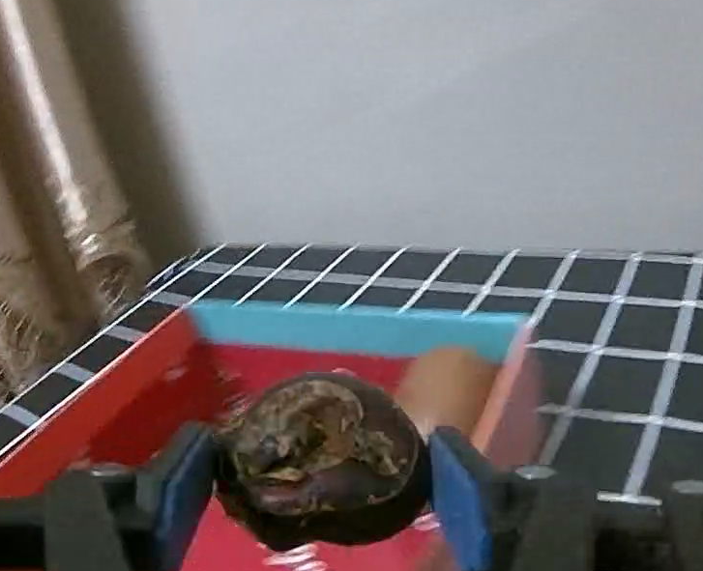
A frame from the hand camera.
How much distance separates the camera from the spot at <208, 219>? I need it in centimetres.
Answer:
63.8 cm.
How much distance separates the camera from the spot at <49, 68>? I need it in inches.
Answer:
21.5 in.
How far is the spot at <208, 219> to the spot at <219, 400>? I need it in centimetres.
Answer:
31.1 cm.
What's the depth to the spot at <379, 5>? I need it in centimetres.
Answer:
45.6 cm.
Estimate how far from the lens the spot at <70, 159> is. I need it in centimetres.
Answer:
57.6 cm.
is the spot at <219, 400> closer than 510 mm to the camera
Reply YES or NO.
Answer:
YES.
